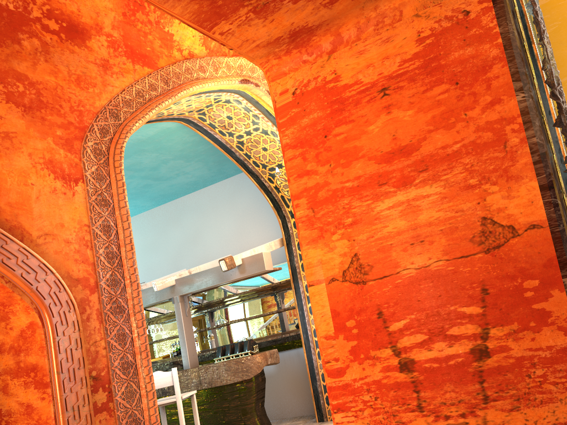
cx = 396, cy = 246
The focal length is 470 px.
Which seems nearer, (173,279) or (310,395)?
(173,279)

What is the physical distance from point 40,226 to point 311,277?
7.45 ft

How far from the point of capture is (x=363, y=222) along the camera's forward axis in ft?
6.62

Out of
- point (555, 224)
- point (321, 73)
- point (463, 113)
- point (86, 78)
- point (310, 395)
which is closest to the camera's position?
point (555, 224)

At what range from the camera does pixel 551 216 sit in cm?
172

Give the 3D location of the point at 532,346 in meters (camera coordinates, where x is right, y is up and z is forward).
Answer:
(0.50, -0.37, 1.73)

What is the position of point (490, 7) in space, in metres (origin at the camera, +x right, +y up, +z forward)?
(0.35, 0.92, 1.82)

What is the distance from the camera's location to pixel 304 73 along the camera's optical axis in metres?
2.15

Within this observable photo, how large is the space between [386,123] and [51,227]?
264 centimetres

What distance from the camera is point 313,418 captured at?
7542 millimetres

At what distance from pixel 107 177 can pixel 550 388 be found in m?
3.58

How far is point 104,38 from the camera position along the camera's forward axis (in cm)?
395

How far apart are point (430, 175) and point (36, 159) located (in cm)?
294

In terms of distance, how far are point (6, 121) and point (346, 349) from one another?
9.53 ft

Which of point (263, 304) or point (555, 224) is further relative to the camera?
point (263, 304)

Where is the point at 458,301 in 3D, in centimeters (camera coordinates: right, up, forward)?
(24, -22, 184)

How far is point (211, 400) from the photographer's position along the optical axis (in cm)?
671

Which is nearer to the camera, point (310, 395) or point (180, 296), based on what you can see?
point (180, 296)

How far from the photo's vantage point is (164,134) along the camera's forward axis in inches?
254

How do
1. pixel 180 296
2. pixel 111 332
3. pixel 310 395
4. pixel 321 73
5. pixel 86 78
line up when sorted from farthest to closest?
pixel 310 395 → pixel 180 296 → pixel 86 78 → pixel 111 332 → pixel 321 73

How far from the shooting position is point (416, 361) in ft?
6.25

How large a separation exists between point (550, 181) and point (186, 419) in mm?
6877

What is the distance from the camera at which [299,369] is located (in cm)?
800
